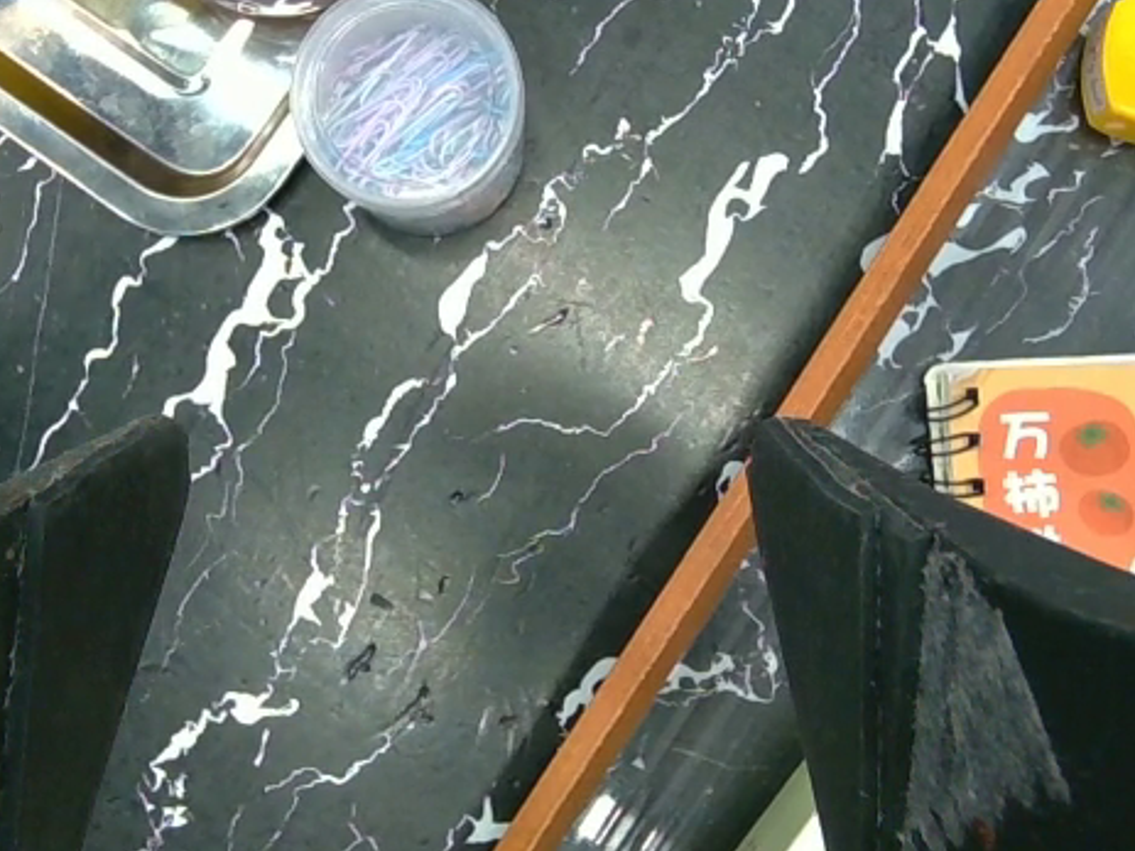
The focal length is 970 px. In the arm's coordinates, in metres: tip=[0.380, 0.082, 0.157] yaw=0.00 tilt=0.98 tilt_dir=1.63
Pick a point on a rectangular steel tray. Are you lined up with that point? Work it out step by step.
Rectangular steel tray: pixel (28, 72)
Going straight down, the gripper lands at: (516, 427)
Offset right in the image ≈ -0.154 m
Offset up in the image ≈ 0.111 m
Image right, in the arm's axes = (cos(yaw), sin(yaw)) = (cos(0.00), sin(0.00)) = (1.000, 0.000)
Image up, in the arm's axes = (-sin(yaw), cos(yaw)) = (0.000, 1.000)
Move = offset right × image right + offset up × image up = -0.154 × (1.000, 0.000) + 0.111 × (0.000, 1.000) = (-0.154, 0.111) m
Target = tip + move = (0.380, 0.082) + (-0.154, 0.111) = (0.226, 0.193) m
Distance to move = √((-0.154)² + 0.111²) = 0.190 m
Lined up (within 0.02 m)? 0.190 ≥ 0.02, so no
